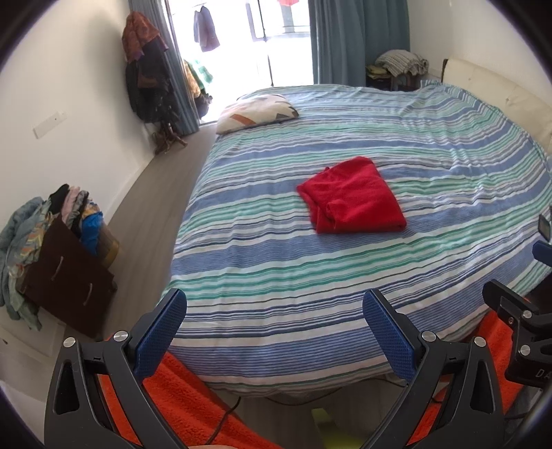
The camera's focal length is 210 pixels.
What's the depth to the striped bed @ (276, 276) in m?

about 0.366 m

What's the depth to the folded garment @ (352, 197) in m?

about 0.432 m

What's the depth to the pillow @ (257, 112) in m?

about 0.878 m

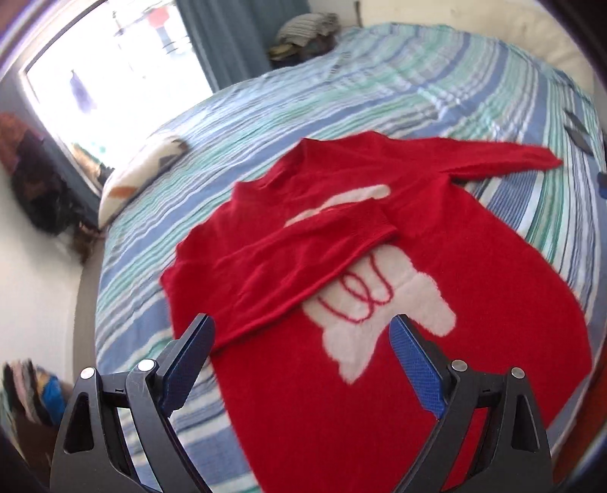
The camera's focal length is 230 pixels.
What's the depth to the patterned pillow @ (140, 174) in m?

about 0.557 m

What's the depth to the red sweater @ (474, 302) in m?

about 0.158 m

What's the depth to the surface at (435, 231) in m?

about 0.212 m

